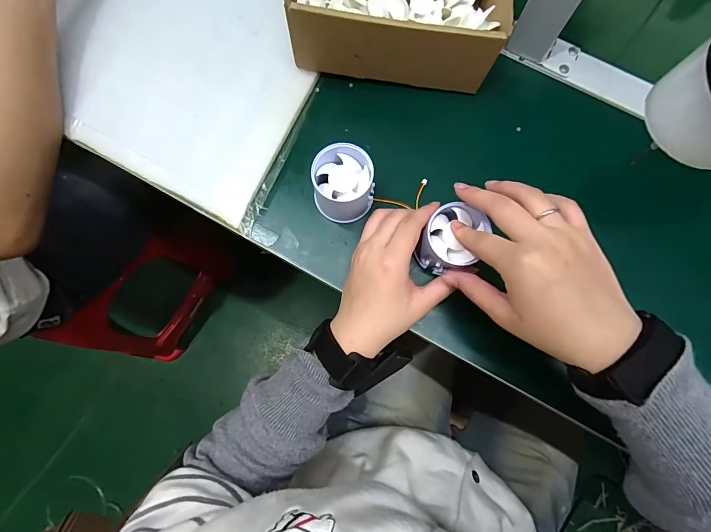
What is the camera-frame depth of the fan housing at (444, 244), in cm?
31.3
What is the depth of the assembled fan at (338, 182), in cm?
32.7
